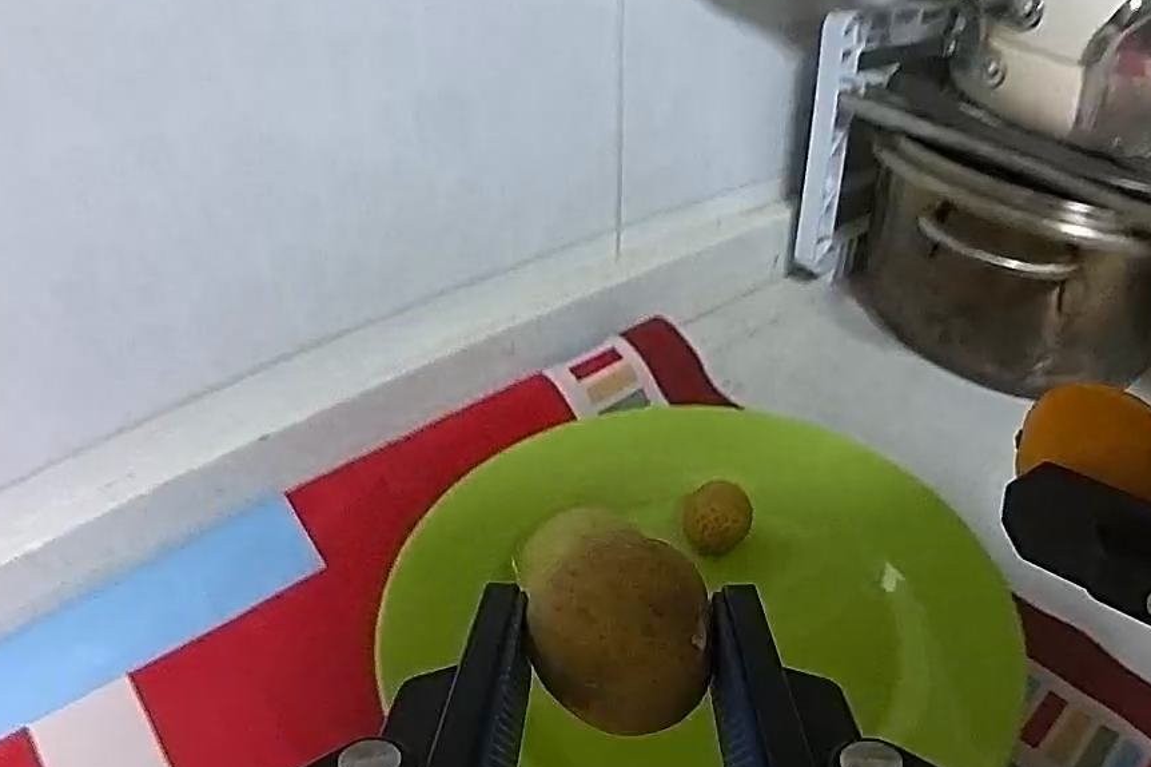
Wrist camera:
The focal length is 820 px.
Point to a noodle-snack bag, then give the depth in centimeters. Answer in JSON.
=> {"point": null, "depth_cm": null}
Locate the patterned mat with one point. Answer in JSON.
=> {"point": [199, 603]}
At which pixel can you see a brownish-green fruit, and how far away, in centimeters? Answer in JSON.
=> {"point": [620, 634], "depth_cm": 10.4}
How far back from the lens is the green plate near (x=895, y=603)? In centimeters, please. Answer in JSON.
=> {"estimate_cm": 28.3}
